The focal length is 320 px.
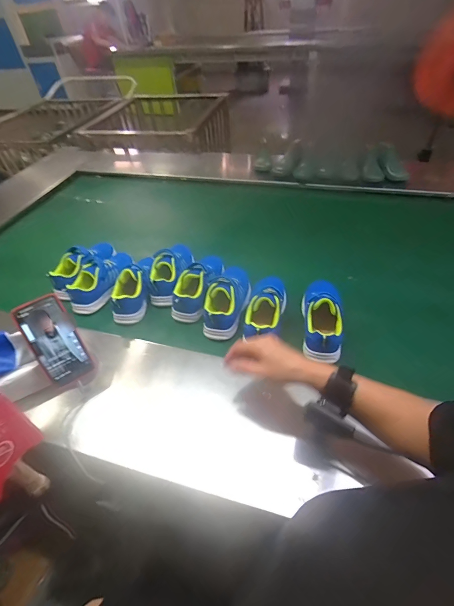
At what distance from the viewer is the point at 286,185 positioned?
3.797 ft

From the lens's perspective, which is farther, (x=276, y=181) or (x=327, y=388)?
(x=276, y=181)

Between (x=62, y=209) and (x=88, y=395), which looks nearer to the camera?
(x=88, y=395)

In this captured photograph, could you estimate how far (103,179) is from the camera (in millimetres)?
1292

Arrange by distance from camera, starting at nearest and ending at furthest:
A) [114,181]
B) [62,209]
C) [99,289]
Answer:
[99,289] < [62,209] < [114,181]

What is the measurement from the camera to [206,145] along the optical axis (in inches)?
66.54

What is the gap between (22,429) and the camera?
0.31 metres

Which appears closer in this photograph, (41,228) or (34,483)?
(34,483)

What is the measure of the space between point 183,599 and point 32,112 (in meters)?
2.58

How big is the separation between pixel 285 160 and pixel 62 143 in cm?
119.7

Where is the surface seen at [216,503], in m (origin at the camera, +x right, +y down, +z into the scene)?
(-0.015, 0.298, 0.476)

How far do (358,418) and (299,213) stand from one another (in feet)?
3.11

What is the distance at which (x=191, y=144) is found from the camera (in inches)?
57.14

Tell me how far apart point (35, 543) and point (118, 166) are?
1331 mm

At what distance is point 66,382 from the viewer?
573 millimetres

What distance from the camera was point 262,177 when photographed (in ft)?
4.04

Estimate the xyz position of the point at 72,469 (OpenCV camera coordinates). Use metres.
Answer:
(-0.258, 0.279, 0.536)

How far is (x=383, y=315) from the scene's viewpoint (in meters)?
1.13

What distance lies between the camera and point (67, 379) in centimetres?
57.4

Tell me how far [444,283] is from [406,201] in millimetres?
293

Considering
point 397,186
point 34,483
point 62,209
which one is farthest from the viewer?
point 62,209

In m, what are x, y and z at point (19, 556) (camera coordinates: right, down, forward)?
(-0.474, 0.580, 0.732)

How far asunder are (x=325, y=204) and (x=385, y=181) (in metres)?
0.21
